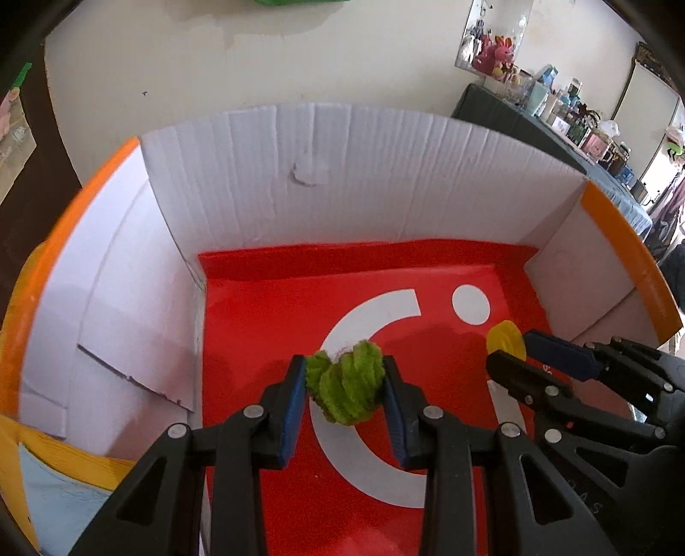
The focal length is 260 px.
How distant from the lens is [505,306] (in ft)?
0.568

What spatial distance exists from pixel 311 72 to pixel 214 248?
3.133 feet

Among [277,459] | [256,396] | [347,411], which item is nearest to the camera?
[277,459]

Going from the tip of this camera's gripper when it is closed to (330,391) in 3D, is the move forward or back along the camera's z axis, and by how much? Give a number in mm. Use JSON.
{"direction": "back", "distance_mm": 33}

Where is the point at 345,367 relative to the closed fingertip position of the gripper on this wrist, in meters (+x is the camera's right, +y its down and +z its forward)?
(0.001, -0.008, -0.032)

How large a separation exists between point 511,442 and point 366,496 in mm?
82

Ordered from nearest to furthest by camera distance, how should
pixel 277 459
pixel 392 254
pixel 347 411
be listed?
pixel 277 459
pixel 347 411
pixel 392 254

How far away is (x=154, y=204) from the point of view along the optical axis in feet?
0.311

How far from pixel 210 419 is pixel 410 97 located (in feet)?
3.841

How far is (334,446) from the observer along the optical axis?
0.117 m

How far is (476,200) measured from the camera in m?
0.138

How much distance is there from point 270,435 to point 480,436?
0.215ft

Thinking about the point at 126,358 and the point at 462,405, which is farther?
the point at 462,405

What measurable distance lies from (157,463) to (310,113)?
0.134 m

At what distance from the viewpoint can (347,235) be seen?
5.84 inches

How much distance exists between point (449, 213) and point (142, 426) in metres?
0.190

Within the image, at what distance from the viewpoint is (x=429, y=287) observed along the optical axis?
0.572 ft

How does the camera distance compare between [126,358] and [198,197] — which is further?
[198,197]

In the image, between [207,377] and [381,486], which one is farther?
[207,377]

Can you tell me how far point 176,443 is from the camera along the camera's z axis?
0.056 meters

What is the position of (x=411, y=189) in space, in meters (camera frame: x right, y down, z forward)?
(0.036, -0.057, 0.128)

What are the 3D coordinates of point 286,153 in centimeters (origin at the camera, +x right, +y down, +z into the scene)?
(-2.5, -6.3, 10.1)

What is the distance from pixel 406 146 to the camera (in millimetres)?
108

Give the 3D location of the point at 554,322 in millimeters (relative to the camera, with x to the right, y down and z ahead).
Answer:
(175, 21, 166)

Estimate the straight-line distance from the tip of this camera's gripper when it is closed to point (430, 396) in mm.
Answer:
54

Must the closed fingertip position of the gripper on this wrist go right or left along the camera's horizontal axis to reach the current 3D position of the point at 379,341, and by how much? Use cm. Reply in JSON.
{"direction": "right", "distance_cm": 2.1}

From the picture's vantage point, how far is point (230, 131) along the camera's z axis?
8.5cm
